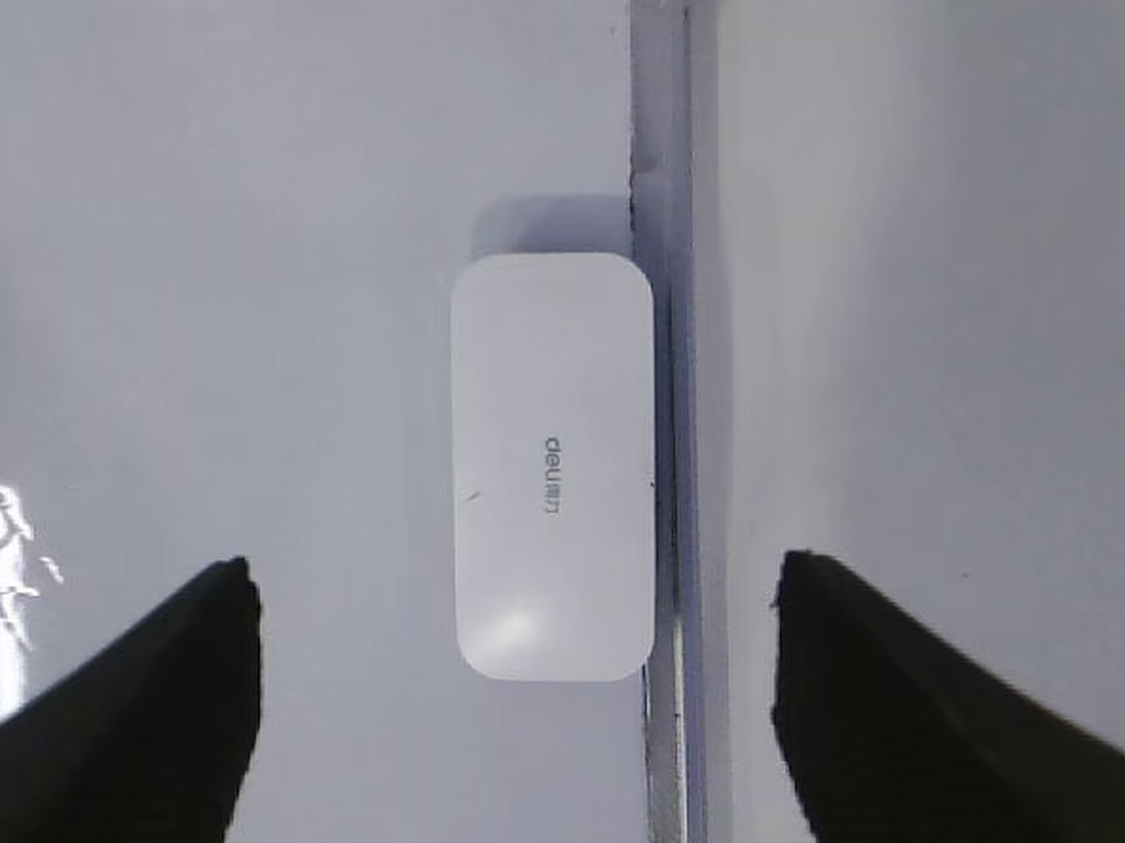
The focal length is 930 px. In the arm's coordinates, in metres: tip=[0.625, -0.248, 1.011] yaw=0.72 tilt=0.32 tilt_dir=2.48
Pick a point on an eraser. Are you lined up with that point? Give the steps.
Eraser: at (553, 468)
Going straight down, the gripper lands at: (535, 452)
Gap right in the image ≈ 0.005 m
Gap up in the image ≈ -0.005 m
Image right, in the arm's axes = (cos(yaw), sin(yaw)) = (cos(0.72), sin(0.72)) = (0.752, 0.659)
Image up, in the arm's axes = (-sin(yaw), cos(yaw)) = (-0.659, 0.752)
Move = gap right × image right + gap up × image up = 0.005 × (0.752, 0.659) + (-0.005) × (-0.659, 0.752) = (0.007, 0.000) m
New position = tip + move = (0.625, -0.248) + (0.007, 0.000) = (0.632, -0.248) m
Length of the move = √(0.007² + 0.000²) = 0.007 m
Lined up (within 0.02 m)? 0.007 < 0.02, so yes
